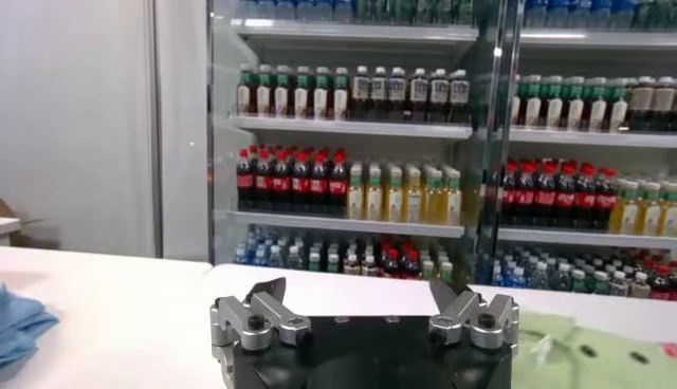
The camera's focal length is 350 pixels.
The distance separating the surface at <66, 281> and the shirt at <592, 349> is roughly 71.3 cm.
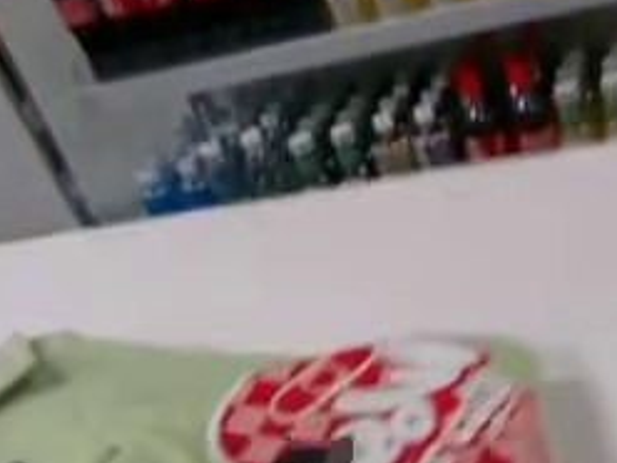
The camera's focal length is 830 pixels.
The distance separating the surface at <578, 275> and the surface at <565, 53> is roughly 103.6 cm.
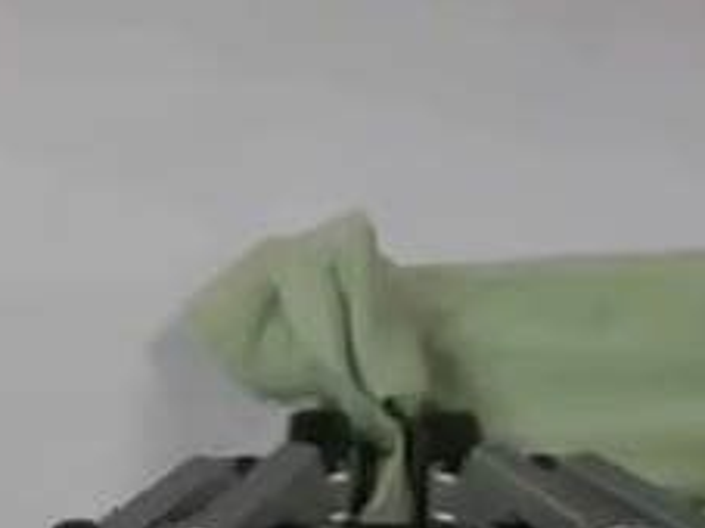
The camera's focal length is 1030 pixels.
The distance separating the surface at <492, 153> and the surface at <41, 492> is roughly 21.0 cm.
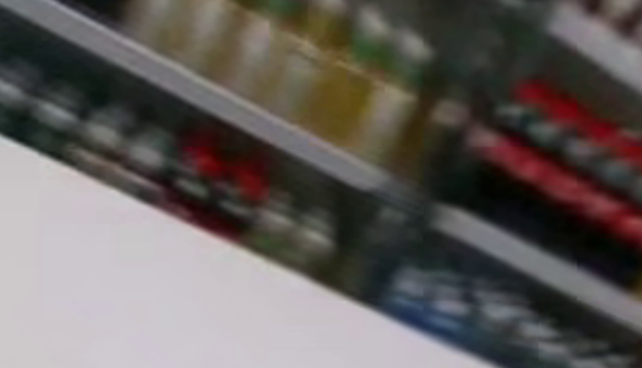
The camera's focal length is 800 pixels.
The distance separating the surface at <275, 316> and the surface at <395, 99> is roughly 80.9 cm.
